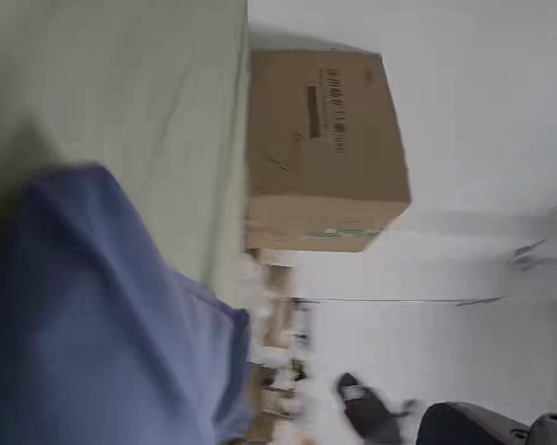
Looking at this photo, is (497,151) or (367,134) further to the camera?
(497,151)

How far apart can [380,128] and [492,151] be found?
0.882 m

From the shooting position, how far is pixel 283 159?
3.113 feet

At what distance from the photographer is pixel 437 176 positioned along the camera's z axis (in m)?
1.736

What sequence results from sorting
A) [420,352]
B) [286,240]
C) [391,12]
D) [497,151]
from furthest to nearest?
[420,352] → [497,151] → [286,240] → [391,12]

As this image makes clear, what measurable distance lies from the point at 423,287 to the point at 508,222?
2.737 ft

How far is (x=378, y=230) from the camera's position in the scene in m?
1.072

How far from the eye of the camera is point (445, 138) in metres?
1.443

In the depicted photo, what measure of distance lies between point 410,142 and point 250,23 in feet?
3.037

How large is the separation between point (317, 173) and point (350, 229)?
0.795 feet

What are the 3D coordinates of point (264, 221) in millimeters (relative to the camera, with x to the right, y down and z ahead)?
(-43, -5, 1031)

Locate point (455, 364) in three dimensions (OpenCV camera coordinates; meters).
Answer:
(1.428, 1.063, 2.212)

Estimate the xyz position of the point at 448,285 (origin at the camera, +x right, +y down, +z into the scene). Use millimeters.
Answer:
(1365, 464, 2391)

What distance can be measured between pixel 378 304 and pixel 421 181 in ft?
3.206

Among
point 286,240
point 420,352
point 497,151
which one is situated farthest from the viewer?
point 420,352

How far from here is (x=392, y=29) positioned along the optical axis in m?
0.963

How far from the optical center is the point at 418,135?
1.448 meters

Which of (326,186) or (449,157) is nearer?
(326,186)

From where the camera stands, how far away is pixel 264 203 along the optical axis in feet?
2.993

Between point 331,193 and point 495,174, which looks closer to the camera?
point 331,193

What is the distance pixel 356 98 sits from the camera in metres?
1.082

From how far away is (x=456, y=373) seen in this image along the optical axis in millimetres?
2185

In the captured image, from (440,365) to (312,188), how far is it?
2.081 m
